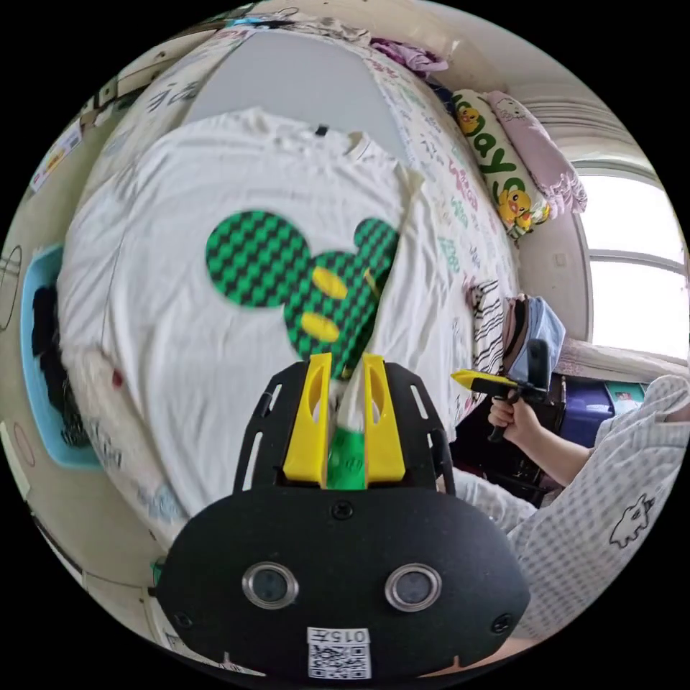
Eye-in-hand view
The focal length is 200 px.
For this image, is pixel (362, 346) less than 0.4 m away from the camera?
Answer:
yes
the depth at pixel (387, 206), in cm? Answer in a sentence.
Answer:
Looking through the camera, pixel (387, 206) is about 28.7 cm away.
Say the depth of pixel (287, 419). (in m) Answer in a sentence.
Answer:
The distance from the camera to pixel (287, 419) is 0.079 m.
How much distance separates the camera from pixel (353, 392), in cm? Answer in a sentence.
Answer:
Pixel (353, 392) sits 24.2 cm from the camera.
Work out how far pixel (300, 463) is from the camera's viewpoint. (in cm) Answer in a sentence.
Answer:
The depth of pixel (300, 463) is 6.4 cm.
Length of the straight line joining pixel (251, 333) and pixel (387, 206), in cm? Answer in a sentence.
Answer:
The distance from pixel (251, 333) to pixel (387, 206) is 29.7 cm.
